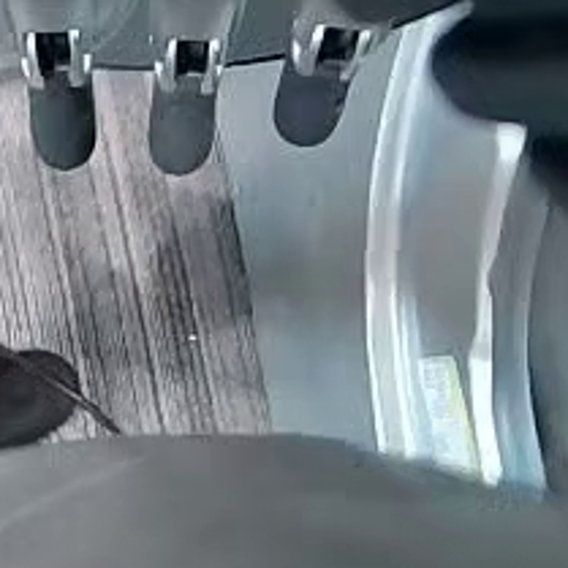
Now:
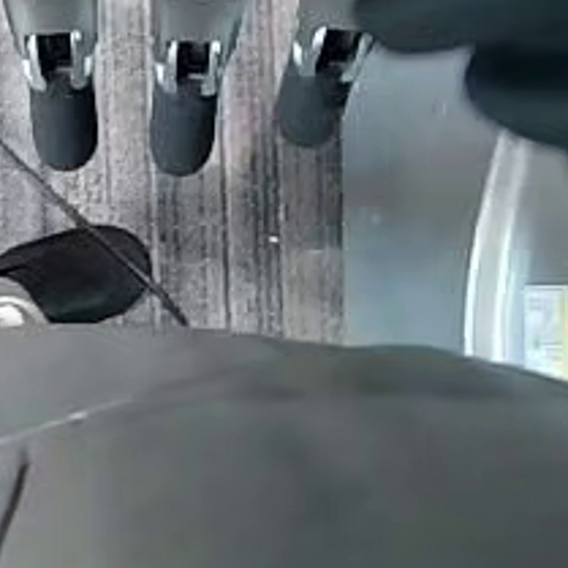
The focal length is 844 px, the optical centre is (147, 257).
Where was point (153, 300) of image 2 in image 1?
[84, 415]
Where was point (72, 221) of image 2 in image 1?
out of view
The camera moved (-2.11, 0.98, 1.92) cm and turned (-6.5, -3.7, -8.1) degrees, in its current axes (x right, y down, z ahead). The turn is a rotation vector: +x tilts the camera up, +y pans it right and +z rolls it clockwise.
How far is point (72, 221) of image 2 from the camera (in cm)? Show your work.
In image 1: out of view, so can't triangulate
Estimated depth ≈ 63.0 cm
